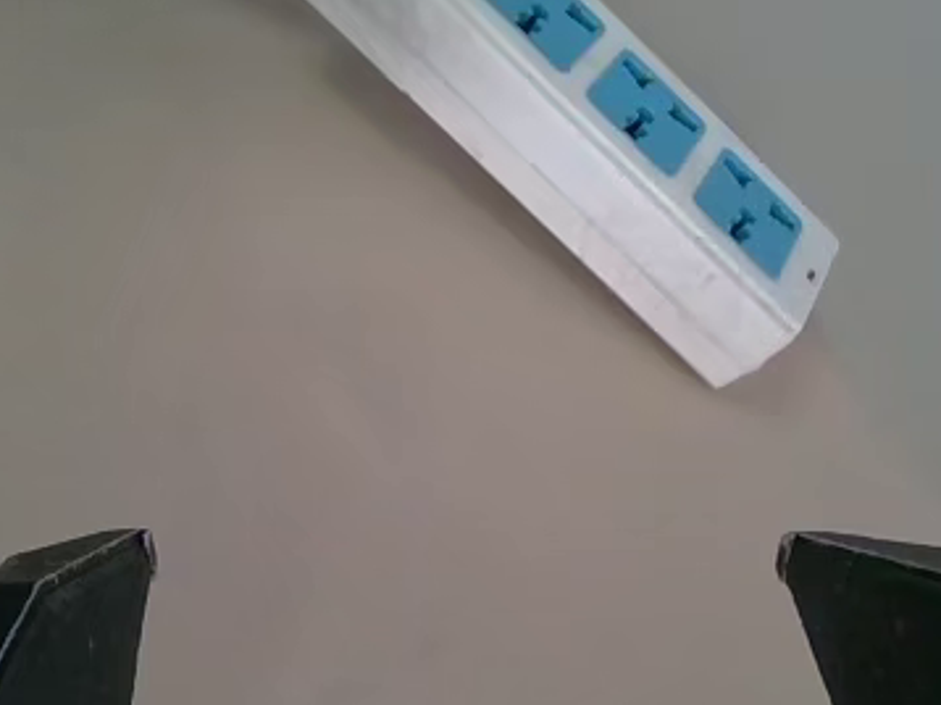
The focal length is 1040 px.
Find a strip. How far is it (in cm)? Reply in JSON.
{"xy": [574, 101], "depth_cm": 28.8}
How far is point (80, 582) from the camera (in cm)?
8.3
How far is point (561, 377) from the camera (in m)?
0.306
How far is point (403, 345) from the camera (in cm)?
28.8
